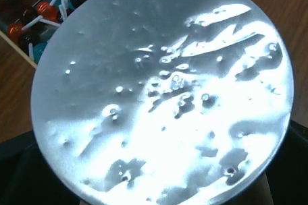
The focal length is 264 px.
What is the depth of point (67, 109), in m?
0.077
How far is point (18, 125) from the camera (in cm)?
18.2
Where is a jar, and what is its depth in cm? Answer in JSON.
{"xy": [161, 100], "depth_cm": 7.7}
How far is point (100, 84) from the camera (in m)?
0.079
